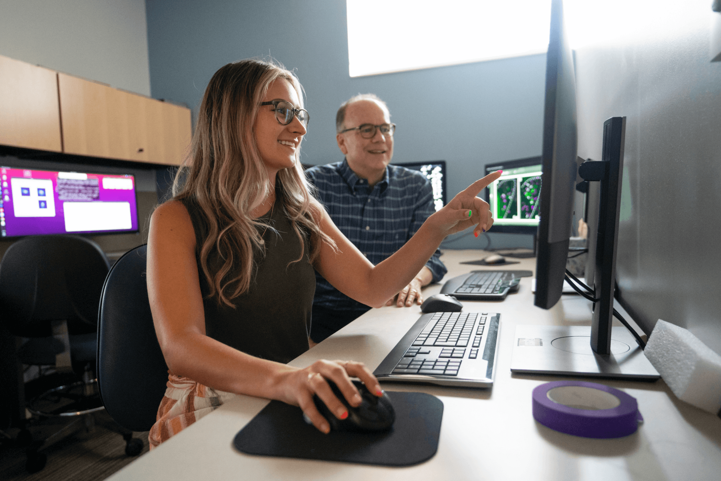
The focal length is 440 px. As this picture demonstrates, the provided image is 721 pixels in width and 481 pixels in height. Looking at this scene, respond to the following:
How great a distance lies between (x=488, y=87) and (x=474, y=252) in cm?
101

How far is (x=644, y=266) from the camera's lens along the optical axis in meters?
0.85

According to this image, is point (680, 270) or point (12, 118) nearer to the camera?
point (680, 270)

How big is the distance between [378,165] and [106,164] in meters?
2.47

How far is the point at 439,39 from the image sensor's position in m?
2.78

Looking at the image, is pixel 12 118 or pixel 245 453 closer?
pixel 245 453

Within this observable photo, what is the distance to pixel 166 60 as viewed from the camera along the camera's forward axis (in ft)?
11.8

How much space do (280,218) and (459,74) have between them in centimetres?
206

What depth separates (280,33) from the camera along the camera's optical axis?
3.19 metres

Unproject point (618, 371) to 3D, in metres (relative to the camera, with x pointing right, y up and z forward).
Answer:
(0.36, -0.18, 0.61)

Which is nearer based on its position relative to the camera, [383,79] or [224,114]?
[224,114]

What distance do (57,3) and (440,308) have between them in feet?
11.5

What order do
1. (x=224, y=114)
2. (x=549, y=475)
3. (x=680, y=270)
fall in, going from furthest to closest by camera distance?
(x=224, y=114), (x=680, y=270), (x=549, y=475)

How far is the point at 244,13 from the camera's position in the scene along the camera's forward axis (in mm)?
3281

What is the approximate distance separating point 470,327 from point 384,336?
0.55 ft

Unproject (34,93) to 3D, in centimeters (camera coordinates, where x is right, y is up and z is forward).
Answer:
(-192, 87, 258)

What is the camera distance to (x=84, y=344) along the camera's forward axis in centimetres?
182

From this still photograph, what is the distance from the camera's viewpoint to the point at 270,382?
59 cm

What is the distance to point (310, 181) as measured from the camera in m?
1.82

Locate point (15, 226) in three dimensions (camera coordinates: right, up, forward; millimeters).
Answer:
(-2025, 81, 2572)

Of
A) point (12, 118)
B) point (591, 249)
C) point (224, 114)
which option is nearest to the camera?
point (224, 114)

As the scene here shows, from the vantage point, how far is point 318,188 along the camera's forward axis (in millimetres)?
1776

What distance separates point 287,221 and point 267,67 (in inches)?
14.6
